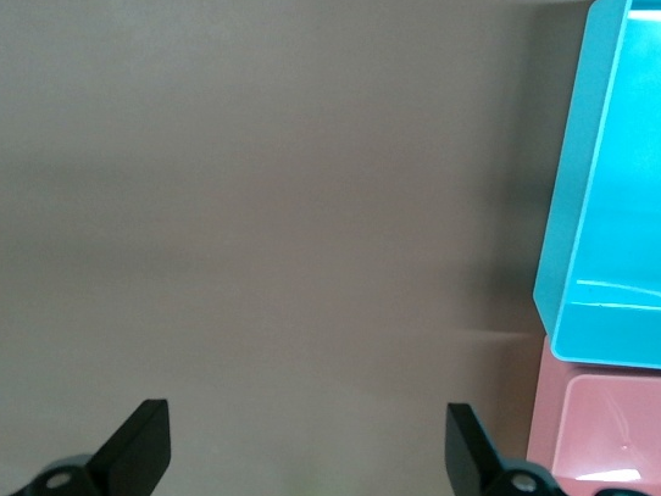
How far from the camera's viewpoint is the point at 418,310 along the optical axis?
0.530m

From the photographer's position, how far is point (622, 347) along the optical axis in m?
0.430

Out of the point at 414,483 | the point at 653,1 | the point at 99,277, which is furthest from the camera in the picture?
the point at 414,483

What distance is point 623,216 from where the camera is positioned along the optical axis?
0.469m

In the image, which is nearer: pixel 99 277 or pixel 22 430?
pixel 99 277

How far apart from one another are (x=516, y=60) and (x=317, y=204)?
0.238 m

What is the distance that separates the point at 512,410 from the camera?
56.0 cm

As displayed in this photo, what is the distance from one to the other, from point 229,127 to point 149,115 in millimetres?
86

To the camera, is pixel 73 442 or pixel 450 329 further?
pixel 73 442

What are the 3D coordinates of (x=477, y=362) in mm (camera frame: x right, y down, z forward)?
(171, 133, 544)

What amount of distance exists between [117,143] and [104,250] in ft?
0.422

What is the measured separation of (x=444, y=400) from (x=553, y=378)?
0.135 metres

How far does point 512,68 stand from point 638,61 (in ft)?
0.371

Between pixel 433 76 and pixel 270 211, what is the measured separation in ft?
0.709

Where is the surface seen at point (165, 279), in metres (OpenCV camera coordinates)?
(-0.193, 0.037, 0.556)

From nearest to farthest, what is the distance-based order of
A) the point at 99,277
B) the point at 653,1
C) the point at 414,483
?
the point at 653,1 < the point at 99,277 < the point at 414,483

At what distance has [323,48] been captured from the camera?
0.448m

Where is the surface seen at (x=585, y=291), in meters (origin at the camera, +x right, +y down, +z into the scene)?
(0.277, 0.048, 0.501)

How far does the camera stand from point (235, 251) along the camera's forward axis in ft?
1.747

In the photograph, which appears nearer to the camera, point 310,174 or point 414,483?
point 310,174

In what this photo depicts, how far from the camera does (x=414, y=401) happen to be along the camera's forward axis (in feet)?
1.877

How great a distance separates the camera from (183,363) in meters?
0.594

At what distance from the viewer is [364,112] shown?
0.464 metres
